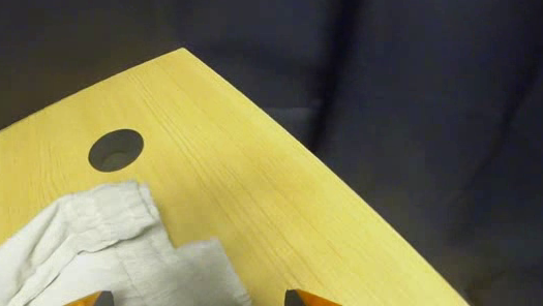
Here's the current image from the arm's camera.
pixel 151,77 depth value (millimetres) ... 425
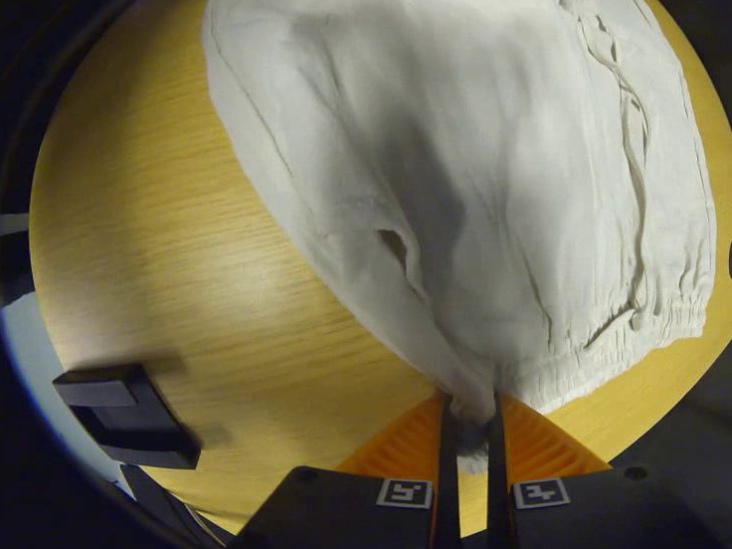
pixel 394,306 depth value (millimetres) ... 125
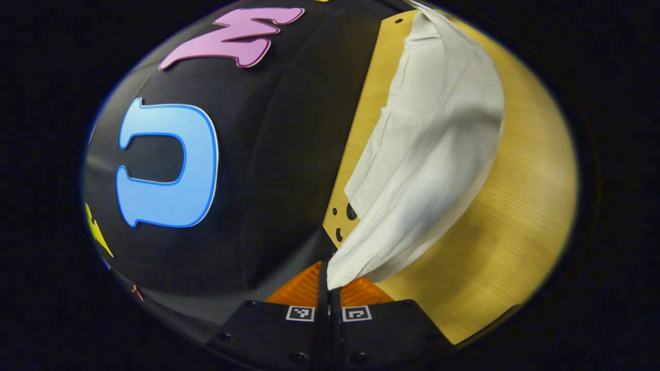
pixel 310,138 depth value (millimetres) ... 380
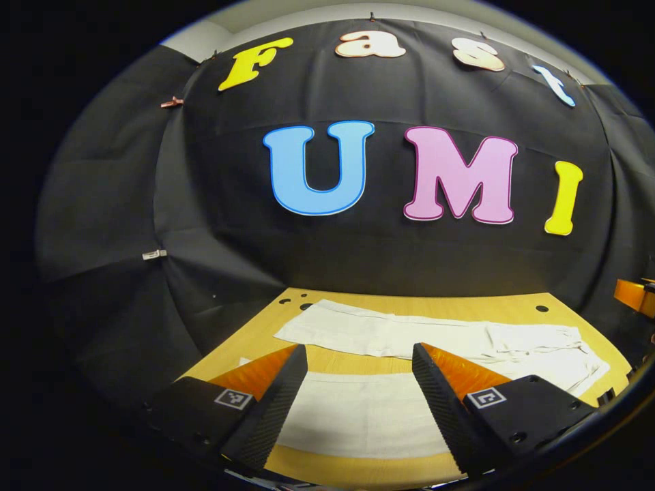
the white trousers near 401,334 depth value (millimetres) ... 505
